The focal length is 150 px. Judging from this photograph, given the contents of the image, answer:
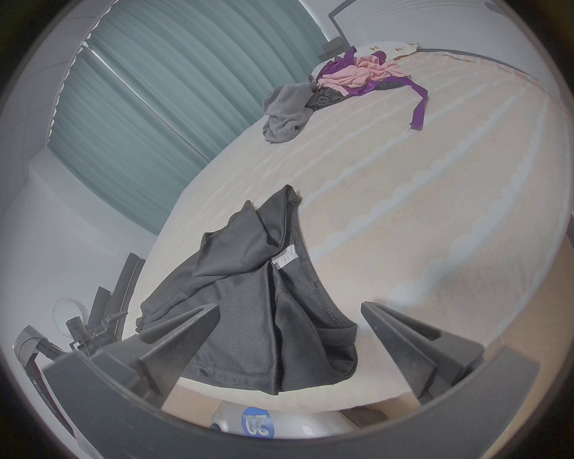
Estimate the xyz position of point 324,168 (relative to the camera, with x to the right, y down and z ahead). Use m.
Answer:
(0.057, -0.094, 0.222)

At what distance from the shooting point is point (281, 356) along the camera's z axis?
0.106m

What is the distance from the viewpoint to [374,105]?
24.4 centimetres

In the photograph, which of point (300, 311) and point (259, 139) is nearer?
point (300, 311)

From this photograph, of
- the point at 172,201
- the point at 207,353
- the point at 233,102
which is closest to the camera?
the point at 207,353

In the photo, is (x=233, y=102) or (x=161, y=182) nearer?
(x=233, y=102)

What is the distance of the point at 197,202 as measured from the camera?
598mm

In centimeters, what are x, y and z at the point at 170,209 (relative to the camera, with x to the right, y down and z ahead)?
(-160.4, -27.9, 181.5)

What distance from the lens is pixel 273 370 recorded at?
0.100m

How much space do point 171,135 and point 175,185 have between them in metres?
0.614

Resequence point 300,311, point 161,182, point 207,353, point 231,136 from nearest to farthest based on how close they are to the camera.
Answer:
point 300,311 < point 207,353 < point 231,136 < point 161,182

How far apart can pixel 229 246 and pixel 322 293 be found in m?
0.160

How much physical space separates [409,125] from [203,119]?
1.687 meters

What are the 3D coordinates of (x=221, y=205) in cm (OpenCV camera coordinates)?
(-17.2, -6.5, 38.6)

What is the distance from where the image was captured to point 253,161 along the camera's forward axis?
1.416 feet

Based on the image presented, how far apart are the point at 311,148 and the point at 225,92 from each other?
1.473 meters

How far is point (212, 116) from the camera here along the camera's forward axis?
1.186 metres

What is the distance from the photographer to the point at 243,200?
319 millimetres

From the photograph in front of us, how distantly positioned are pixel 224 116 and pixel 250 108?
0.838ft

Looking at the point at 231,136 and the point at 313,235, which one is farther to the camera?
the point at 231,136

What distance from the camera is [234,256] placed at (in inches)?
7.82

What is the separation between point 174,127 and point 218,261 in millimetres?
1751

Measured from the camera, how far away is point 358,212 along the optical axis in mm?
151
